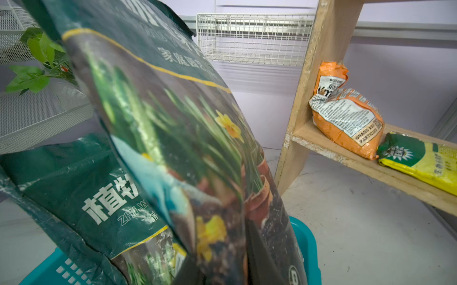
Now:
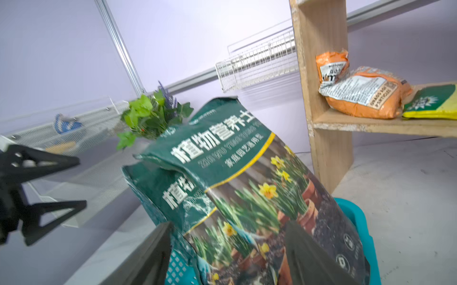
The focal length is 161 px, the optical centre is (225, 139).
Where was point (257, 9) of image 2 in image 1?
out of view
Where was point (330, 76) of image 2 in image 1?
[326, 91]
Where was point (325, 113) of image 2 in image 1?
[304, 125]
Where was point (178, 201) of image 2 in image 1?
[110, 212]
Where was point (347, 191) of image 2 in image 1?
[293, 197]
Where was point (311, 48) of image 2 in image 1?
[322, 51]
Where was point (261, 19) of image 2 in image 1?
out of view
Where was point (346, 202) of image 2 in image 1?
[300, 224]
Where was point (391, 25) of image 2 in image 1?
[378, 53]
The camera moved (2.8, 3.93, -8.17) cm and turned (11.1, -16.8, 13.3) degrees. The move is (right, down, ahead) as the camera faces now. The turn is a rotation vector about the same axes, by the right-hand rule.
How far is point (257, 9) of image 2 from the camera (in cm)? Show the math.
In image 1: out of view, so can't triangulate
Depth ≈ 50.8 cm
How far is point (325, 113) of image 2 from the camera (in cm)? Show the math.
In image 1: (304, 125)
Lens distortion: small
Without the rotation = (304, 125) rotated by (-11.1, 16.8, -13.3) degrees = (370, 129)
Parallax in x = 370 - 325 = 45 px
Pixels from centre = 370 - 225 = 145 px
Depth = (focal length × move right - pixels from centre × move ahead) / parallax = (161 × 2.8 - 145 × (-8.17)) / 45 = (450.8 - (-1184.65)) / 45 = 1635.45 / 45 = 36.3 cm
